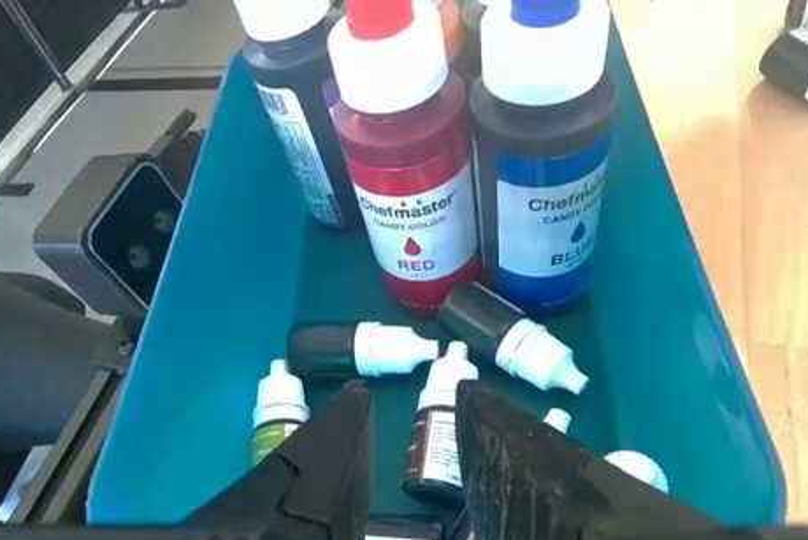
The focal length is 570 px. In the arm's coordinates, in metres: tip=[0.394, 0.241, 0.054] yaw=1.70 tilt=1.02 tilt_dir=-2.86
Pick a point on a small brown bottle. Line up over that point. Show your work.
Small brown bottle: at (432, 431)
Where the gripper would land: (451, 494)
Offset right in the image ≈ -0.004 m
Offset up in the image ≈ 0.017 m
Image right, in the arm's axes = (cos(yaw), sin(yaw)) = (cos(1.70), sin(1.70)) = (-0.129, 0.992)
Image up, in the arm's axes = (-sin(yaw), cos(yaw)) = (-0.992, -0.129)
Move = offset right × image right + offset up × image up = -0.004 × (-0.129, 0.992) + 0.017 × (-0.992, -0.129) = (-0.016, -0.006) m
New position = tip + move = (0.394, 0.241) + (-0.016, -0.006) = (0.378, 0.235) m
Distance to move = √((-0.016)² + (-0.006)²) = 0.017 m
Lined up before moving (within 0.02 m)? 0.017 < 0.02, so yes
